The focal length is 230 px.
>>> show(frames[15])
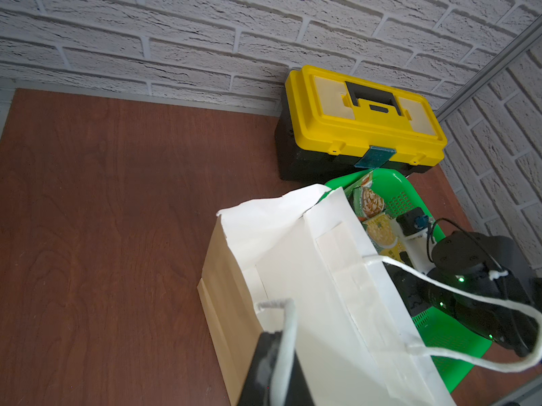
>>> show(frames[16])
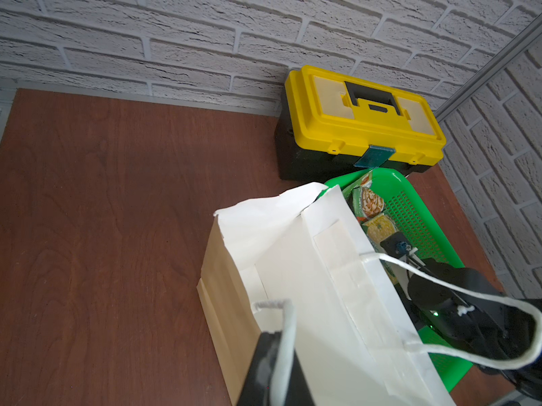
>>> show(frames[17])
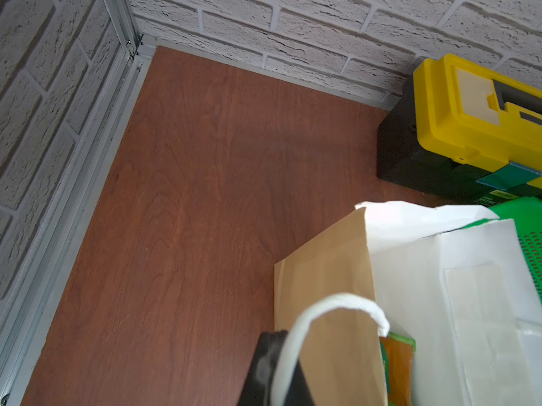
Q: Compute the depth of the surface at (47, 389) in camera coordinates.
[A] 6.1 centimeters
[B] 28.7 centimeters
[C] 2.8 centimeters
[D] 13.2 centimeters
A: [B] 28.7 centimeters
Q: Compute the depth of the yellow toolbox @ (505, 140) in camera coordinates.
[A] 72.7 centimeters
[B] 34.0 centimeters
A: [B] 34.0 centimeters
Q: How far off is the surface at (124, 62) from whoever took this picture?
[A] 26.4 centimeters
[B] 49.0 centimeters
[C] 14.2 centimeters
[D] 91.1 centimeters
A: [B] 49.0 centimeters
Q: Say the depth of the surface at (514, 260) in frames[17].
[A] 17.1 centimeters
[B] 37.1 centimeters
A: [A] 17.1 centimeters
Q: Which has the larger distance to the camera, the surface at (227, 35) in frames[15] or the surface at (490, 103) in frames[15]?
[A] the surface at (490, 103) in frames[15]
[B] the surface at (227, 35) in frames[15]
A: [A] the surface at (490, 103) in frames[15]
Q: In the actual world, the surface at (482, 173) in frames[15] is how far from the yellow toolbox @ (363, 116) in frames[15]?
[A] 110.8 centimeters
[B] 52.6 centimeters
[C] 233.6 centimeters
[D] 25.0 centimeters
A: [B] 52.6 centimeters
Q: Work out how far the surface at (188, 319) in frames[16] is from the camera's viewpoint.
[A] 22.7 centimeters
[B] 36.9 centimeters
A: [B] 36.9 centimeters
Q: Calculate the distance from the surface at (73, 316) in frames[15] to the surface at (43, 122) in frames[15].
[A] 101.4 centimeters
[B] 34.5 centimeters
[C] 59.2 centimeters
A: [B] 34.5 centimeters
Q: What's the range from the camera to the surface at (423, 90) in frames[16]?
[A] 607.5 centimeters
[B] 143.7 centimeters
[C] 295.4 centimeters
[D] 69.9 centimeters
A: [D] 69.9 centimeters
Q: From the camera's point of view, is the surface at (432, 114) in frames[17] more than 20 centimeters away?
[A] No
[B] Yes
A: [B] Yes
